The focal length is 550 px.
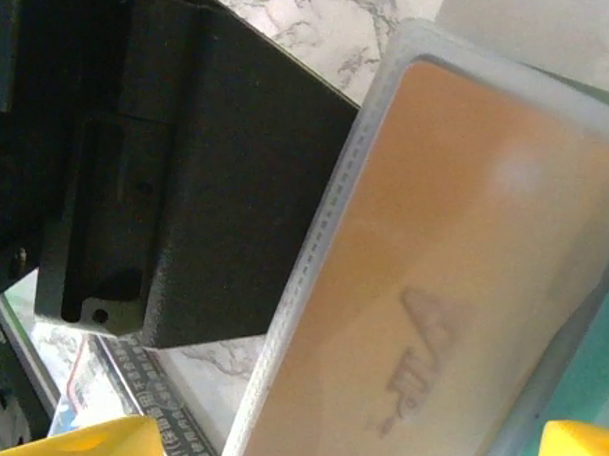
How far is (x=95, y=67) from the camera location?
0.088 metres

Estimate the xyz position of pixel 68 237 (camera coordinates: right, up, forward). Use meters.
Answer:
(-0.040, -0.002, 0.096)

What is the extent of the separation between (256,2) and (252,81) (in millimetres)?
121

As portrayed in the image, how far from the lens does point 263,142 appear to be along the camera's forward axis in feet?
0.286

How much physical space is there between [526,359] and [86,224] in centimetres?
8.7

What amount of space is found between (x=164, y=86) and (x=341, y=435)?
2.70 inches

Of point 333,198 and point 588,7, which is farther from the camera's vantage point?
point 588,7

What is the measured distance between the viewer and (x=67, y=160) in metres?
0.092

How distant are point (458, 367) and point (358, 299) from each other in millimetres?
29

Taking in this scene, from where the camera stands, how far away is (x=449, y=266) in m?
0.090

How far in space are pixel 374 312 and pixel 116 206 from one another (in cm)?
4.8

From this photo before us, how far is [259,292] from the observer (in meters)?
0.095

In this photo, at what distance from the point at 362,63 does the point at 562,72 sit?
58 millimetres

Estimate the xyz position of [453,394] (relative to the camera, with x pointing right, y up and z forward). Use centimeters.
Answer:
(2.9, -3.3, 10.5)

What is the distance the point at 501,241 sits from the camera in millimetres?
91

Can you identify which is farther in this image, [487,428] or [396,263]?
[487,428]

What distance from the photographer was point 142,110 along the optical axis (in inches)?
3.51

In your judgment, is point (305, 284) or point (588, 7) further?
point (588, 7)

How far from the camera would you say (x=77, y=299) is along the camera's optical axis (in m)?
0.102

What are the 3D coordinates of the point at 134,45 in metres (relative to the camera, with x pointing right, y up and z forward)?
(-0.026, 0.028, 0.086)

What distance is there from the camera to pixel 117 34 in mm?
89
